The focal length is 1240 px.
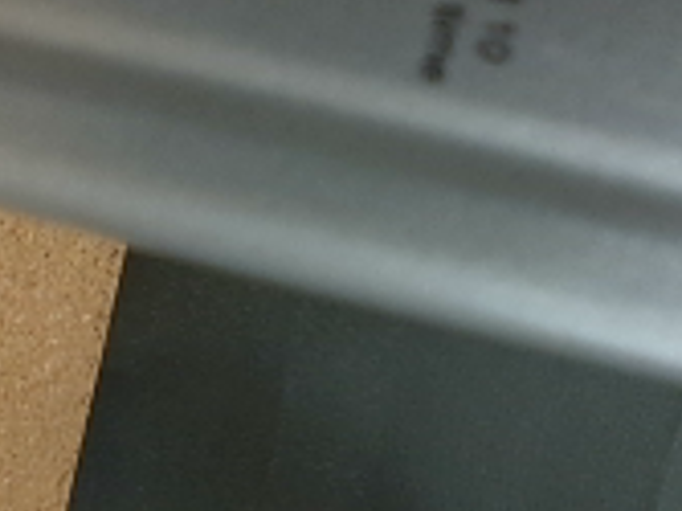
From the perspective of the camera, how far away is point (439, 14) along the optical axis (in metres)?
0.060

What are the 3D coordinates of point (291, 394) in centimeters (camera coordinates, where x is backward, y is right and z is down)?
(-43.1, -1.7, 4.8)

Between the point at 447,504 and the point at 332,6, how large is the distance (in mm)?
378

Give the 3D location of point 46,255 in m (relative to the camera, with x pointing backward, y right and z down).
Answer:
(-0.369, -0.087, 0.000)

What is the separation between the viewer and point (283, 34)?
6.1cm

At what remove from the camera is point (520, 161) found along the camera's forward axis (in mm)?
61

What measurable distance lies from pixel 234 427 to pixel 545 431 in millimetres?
106

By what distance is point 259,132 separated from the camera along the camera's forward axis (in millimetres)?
61

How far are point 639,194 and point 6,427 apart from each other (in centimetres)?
33.9

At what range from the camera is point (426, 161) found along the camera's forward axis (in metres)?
0.061

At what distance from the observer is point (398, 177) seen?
0.201ft

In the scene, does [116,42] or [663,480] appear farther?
[663,480]

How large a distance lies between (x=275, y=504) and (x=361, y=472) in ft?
0.110

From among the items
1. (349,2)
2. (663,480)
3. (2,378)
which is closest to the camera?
(349,2)

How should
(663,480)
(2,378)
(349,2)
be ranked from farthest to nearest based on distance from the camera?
(663,480), (2,378), (349,2)

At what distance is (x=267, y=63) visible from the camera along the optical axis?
0.061 m

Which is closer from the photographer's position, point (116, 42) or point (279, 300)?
point (116, 42)

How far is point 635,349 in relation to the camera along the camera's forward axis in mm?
62

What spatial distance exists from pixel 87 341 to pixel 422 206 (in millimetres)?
374

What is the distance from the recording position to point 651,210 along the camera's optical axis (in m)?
0.061

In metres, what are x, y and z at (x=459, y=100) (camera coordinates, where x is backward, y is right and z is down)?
(-0.060, 0.006, -0.008)
